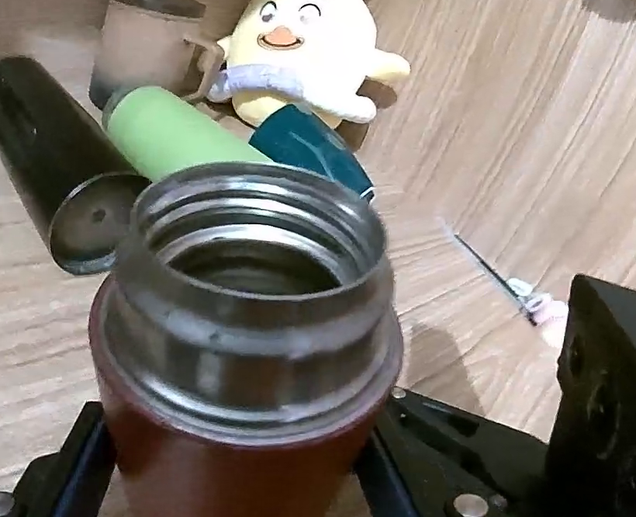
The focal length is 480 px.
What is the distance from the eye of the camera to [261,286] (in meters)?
0.098

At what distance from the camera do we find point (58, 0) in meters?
0.345

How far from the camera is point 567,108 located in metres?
0.385

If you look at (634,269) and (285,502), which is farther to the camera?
(634,269)

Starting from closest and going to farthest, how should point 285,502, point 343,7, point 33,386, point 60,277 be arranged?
point 285,502 < point 33,386 < point 60,277 < point 343,7

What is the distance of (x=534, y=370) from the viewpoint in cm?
34.0

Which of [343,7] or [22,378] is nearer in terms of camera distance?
[22,378]

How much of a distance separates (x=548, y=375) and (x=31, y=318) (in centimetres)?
36.1

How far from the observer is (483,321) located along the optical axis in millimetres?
365

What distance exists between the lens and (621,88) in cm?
34.6

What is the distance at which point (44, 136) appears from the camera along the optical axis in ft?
0.716

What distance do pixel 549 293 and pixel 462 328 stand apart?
0.146 metres

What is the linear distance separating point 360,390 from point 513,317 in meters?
0.358

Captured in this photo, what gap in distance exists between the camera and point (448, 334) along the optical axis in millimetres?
327

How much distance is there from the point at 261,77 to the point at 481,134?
22.0 cm

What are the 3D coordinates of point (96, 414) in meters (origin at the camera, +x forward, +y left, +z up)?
(0.094, 0.049, -0.035)

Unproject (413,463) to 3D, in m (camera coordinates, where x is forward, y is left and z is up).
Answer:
(0.090, -0.021, -0.041)

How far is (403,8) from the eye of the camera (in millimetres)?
474

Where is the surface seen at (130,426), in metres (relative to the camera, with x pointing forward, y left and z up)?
(0.074, 0.032, -0.029)

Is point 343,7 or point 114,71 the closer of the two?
point 114,71

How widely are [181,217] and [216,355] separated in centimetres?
3.2

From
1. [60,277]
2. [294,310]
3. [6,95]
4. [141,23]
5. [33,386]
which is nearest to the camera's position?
[294,310]
